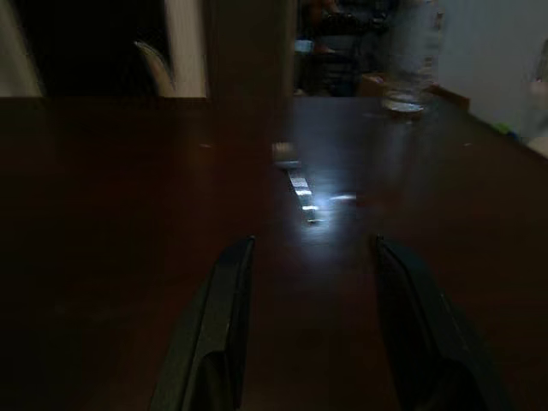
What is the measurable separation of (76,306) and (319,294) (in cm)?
17.4

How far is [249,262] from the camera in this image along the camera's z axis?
0.311ft

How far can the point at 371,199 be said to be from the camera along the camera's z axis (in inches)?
14.88

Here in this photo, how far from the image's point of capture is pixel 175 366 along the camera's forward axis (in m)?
0.067

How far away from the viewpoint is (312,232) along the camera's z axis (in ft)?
1.061

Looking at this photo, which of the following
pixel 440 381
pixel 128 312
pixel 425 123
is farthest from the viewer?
pixel 425 123

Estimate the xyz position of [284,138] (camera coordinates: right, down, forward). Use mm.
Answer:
(15, -94, 526)

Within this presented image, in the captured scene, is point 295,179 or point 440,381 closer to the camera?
point 440,381

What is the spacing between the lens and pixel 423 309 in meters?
0.074

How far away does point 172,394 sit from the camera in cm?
6.2

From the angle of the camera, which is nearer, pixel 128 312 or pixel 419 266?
pixel 419 266

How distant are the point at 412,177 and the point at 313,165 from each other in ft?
0.401

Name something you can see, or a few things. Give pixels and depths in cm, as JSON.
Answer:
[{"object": "fork", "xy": [296, 182], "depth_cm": 40.5}]

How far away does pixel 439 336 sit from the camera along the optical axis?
0.069 metres

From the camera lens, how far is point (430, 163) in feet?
1.519

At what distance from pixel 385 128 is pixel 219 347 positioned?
570 mm

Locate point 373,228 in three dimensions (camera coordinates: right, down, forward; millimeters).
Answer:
(95, 27, 333)

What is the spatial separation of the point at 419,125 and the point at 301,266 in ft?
1.429
